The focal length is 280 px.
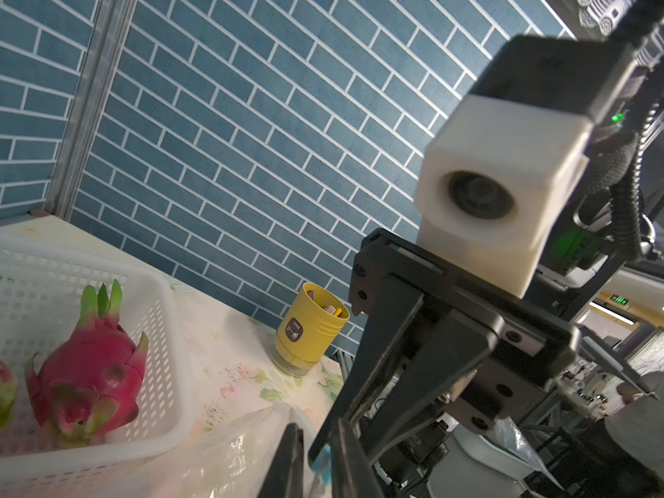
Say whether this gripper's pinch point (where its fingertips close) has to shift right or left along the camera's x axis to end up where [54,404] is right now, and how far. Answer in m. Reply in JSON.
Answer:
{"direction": "left", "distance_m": 0.235}

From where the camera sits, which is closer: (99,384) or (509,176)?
(509,176)

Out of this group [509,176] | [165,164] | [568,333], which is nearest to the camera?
[509,176]

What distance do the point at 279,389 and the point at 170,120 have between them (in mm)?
540

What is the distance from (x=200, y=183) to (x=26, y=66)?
282 millimetres

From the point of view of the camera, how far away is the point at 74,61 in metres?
0.47

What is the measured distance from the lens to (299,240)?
2.154 feet

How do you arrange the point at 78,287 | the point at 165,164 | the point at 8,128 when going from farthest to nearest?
the point at 165,164 > the point at 8,128 > the point at 78,287

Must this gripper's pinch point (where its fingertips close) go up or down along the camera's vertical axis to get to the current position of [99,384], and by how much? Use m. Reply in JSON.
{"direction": "down", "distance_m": 0.059}

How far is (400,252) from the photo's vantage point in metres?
0.14

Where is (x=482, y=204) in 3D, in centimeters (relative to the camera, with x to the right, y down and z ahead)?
(4.2, -1.1, 8.3)

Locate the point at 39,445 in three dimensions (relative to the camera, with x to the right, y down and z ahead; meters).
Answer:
(-0.274, 0.171, 0.233)

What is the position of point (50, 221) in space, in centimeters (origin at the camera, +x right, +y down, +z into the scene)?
(-54.6, -5.1, 51.3)

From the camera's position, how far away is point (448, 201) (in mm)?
88

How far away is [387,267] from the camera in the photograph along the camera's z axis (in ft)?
0.45

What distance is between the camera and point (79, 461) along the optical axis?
0.17 m

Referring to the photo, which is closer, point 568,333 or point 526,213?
point 526,213

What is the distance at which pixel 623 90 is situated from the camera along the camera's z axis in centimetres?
7.3

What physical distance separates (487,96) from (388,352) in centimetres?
9.0

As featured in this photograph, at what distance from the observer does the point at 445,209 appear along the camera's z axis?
9.0 centimetres

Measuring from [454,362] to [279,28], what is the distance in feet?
2.04

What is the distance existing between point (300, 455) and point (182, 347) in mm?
289

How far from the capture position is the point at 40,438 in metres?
0.24

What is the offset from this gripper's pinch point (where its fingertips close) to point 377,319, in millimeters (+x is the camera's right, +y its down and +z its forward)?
(25, -26, 34)

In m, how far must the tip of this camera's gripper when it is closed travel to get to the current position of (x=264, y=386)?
0.44

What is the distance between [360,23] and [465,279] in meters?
0.58

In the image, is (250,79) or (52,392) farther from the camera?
(250,79)
